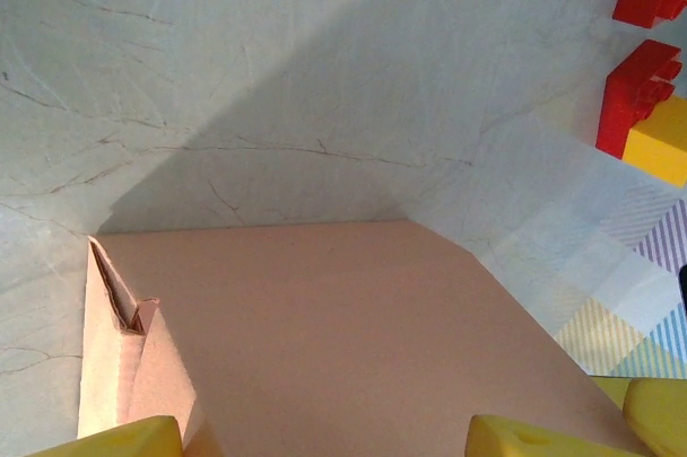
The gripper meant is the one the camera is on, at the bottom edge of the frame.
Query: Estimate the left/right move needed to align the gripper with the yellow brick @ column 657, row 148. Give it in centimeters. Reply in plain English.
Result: With respect to the gripper tips, the lateral displacement of the yellow brick @ column 657, row 148 is 19.8 cm right.
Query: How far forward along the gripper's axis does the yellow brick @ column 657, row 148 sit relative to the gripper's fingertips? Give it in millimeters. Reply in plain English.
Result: Ignoring sideways offset, the yellow brick @ column 657, row 148 is ahead of the fingertips along the gripper's pointing direction by 196 mm.
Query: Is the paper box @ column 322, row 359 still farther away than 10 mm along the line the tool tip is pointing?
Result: yes
